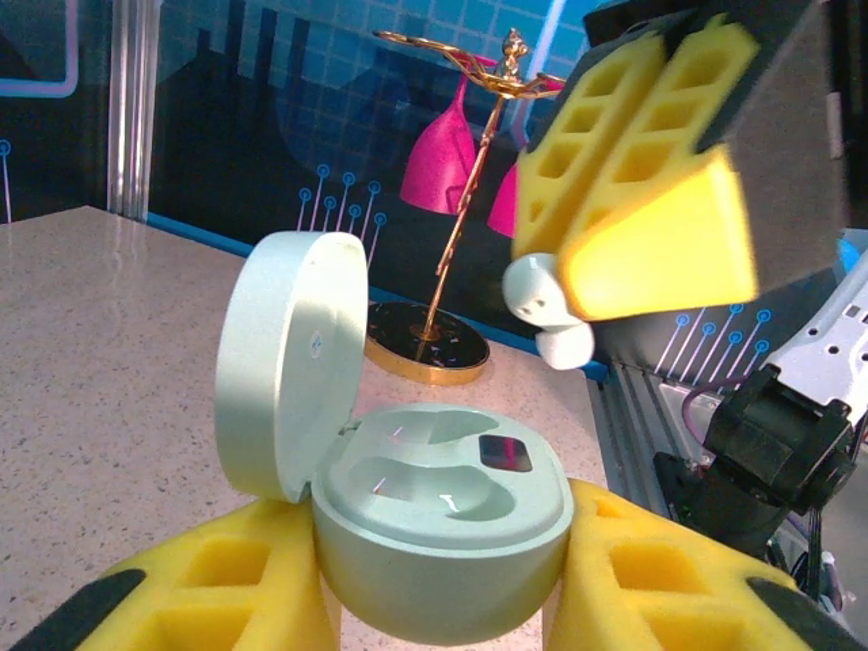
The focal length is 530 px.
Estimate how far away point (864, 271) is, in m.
0.368
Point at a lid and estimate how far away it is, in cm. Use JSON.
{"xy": [320, 346], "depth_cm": 9.0}
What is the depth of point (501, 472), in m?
0.079
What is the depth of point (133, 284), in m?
0.559
